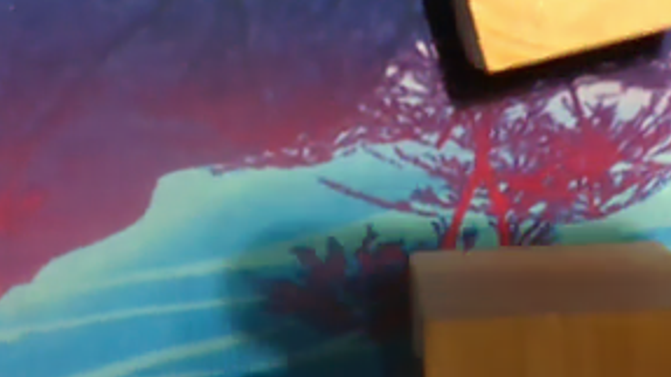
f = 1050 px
Input: Work out how far the spot at pixel (524, 232) is from the camera's viewpoint. Reply in plain English.
Output: The depth is 24.4 cm.
Input: Estimate how far from the lens the spot at pixel (253, 62) is. Reply in plain English.
Output: Its depth is about 23.9 cm.
Input: At what distance from the camera does the spot at pixel (267, 200) appear? Reply in plain English.
Output: The depth is 24.4 cm.
Input: what depth is the spot at pixel (576, 92) at
Reply in plain English.
Output: The camera is 23.9 cm from the spot at pixel (576, 92).
